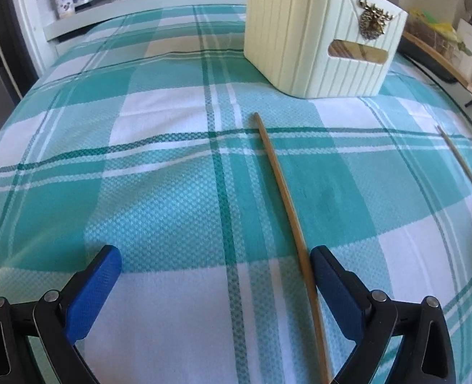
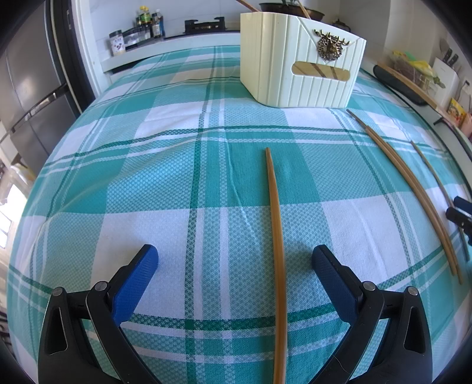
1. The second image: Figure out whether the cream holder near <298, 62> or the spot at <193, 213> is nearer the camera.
The closer one is the spot at <193, 213>.
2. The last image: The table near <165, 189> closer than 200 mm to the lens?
yes
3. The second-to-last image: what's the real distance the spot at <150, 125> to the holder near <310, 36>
Close to 152 mm.
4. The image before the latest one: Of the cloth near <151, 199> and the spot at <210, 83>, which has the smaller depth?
I'd say the cloth near <151, 199>.
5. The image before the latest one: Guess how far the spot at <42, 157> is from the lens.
136 mm, roughly.
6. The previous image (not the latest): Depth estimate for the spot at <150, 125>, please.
161 mm, roughly.
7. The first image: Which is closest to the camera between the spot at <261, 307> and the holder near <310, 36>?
The spot at <261, 307> is in front.
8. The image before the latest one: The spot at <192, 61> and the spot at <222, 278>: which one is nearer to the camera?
Pretty sure it's the spot at <222, 278>.
